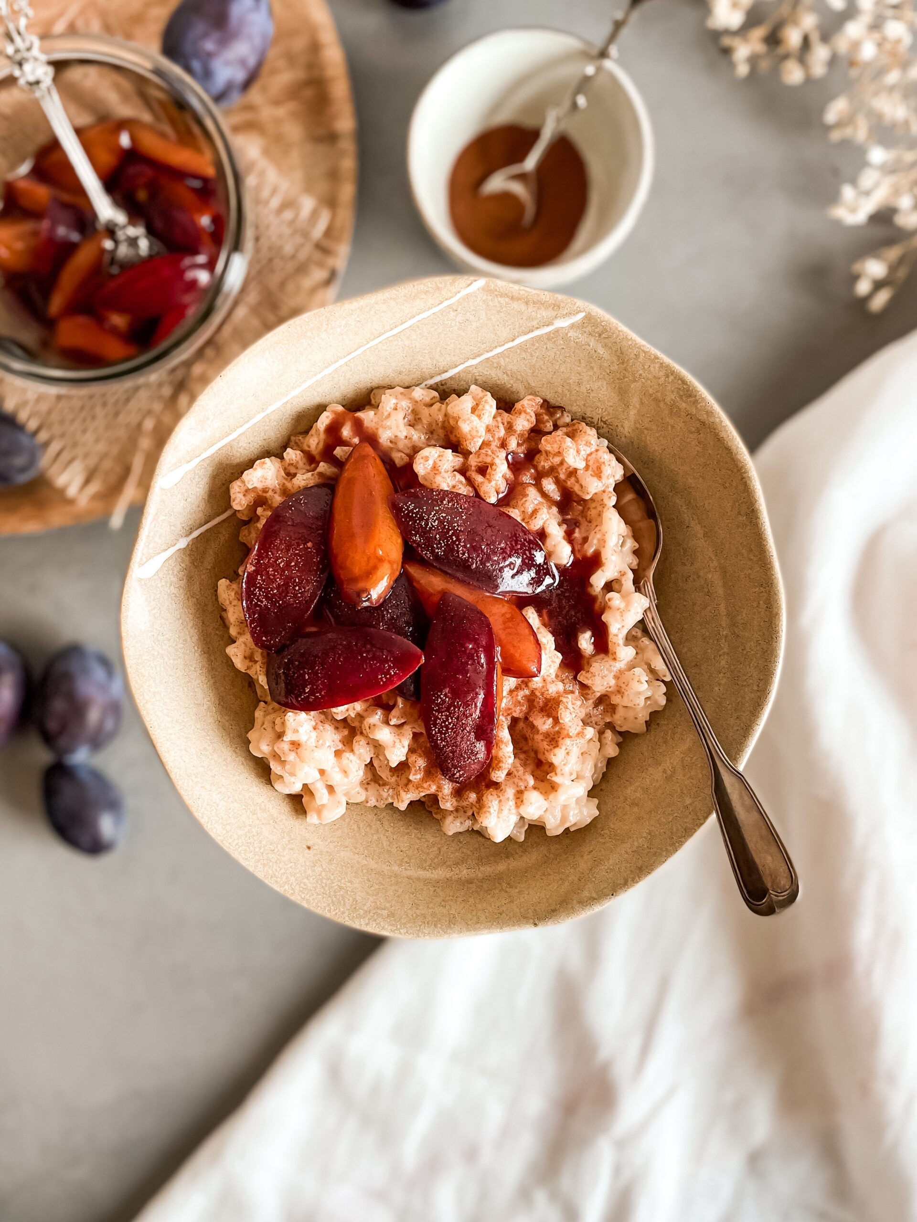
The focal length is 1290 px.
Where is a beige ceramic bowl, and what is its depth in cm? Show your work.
Position in the image: (690, 599)
Edge pixels: (279, 887), (626, 335)
Apparent span = √((626 − 279)² + (887 − 335)²) = 652 px
Real span ≈ 16.8 cm
Distance = focal length × real span / apparent span = 1290 × 16.8 / 652 = 33.2 cm
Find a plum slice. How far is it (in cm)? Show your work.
Position in the image: (460, 690)
Edge pixels: (455, 594), (462, 782)
Apparent span = √((462 − 455)² + (782 − 594)²) = 188 px
Real span ≈ 4.6 cm
Distance = focal length × real span / apparent span = 1290 × 4.6 / 188 = 31.6 cm
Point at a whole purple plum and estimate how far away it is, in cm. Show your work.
Position in the image: (79, 703)
Edge pixels: (71, 763), (84, 647)
Apparent span = √((84 − 71)² + (763 − 647)²) = 117 px
Real span ≈ 3.8 cm
Distance = focal length × real span / apparent span = 1290 × 3.8 / 117 = 41.9 cm
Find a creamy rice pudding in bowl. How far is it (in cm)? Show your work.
Position in the image: (456, 585)
Edge pixels: (368, 928), (525, 292)
Apparent span = √((525 − 368)² + (928 − 292)²) = 655 px
Real span ≈ 16.7 cm
Distance = focal length × real span / apparent span = 1290 × 16.7 / 655 = 32.9 cm
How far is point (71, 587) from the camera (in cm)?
43.8
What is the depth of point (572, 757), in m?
0.325
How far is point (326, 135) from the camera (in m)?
0.413
